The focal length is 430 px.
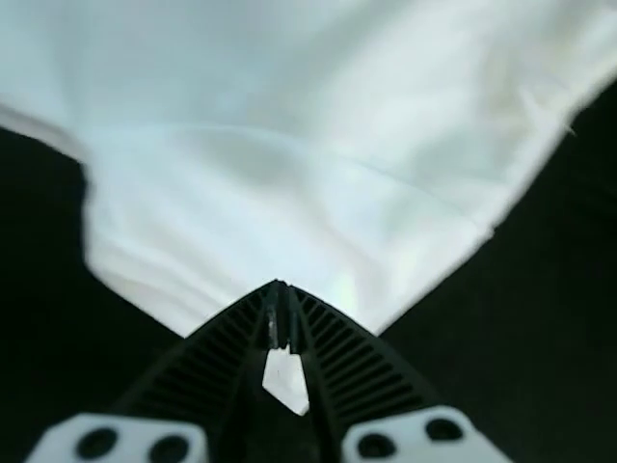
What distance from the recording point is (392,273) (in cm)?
17.6

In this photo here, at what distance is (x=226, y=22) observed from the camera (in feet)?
0.477

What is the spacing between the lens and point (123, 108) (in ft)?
0.503

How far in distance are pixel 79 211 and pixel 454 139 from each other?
142mm

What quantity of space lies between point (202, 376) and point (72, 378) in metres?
0.129

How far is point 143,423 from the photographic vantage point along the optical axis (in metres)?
0.076

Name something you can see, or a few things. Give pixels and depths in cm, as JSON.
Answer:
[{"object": "white fabric", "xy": [290, 146], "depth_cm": 15.9}]

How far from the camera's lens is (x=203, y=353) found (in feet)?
0.322

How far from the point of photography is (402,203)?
0.167 metres

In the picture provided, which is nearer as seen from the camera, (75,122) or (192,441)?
(192,441)

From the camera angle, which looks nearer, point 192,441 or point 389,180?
point 192,441

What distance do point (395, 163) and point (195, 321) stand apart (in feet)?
0.338

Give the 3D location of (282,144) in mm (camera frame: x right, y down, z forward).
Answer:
(-13, -32, 159)

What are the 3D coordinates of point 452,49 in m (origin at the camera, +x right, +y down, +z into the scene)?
(0.046, -0.062, 0.149)

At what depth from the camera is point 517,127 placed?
15.8cm

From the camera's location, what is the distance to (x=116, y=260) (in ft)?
0.563

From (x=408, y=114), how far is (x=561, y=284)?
95 millimetres
